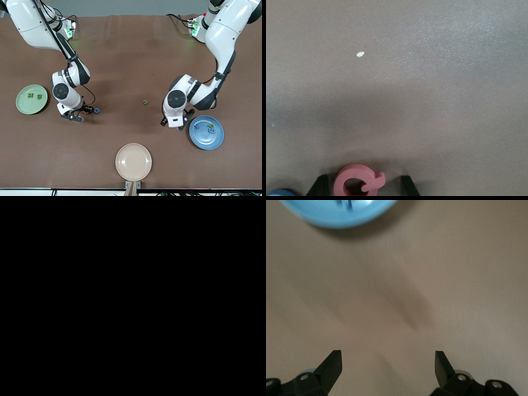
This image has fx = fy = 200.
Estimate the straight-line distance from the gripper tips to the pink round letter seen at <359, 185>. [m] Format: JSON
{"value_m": 0.012}
